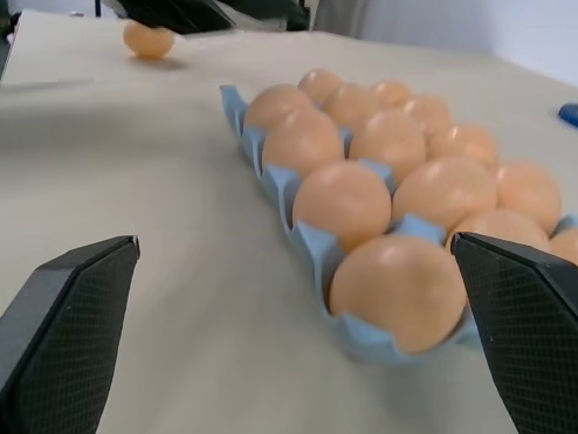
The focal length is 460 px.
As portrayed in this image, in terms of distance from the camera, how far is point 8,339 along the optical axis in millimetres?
60

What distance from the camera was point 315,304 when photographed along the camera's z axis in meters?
0.189

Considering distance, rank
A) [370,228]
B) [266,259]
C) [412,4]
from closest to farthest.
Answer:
[370,228] < [266,259] < [412,4]

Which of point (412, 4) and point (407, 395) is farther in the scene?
point (412, 4)

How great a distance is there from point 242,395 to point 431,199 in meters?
0.110

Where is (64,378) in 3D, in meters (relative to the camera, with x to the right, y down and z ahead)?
(-0.032, 0.023, 0.065)

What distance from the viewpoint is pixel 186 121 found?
0.332m

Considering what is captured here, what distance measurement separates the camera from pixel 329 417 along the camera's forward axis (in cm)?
14.5

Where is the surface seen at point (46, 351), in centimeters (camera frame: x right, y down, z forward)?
(-3.3, 1.8, 6.1)

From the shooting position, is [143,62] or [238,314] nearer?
[238,314]

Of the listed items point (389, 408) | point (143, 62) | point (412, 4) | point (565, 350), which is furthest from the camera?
point (412, 4)

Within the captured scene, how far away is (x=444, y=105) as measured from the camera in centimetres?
29.7

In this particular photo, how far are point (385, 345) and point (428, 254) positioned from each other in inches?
1.28

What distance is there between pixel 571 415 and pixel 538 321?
0.046 ft

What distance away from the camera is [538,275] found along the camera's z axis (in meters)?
0.075

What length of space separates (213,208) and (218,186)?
2.4 centimetres

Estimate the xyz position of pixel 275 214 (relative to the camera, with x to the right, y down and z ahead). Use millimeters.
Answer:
(-7, -1, 243)

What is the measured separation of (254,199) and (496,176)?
0.122 m

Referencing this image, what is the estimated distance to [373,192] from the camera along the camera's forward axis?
182 millimetres

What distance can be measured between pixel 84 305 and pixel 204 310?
0.104 m

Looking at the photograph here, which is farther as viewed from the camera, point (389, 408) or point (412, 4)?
point (412, 4)

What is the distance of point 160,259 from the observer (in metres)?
0.196

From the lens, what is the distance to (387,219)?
18.4 cm
